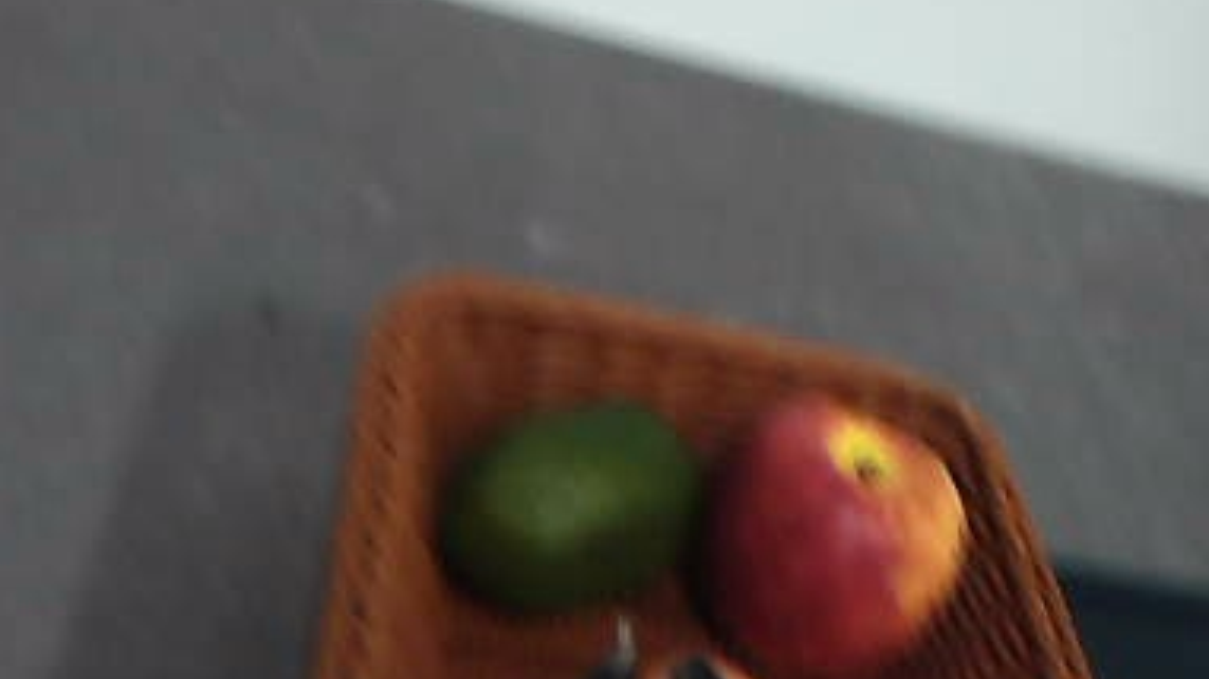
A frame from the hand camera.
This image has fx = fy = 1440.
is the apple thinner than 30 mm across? No
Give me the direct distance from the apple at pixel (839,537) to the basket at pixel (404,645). 115 mm
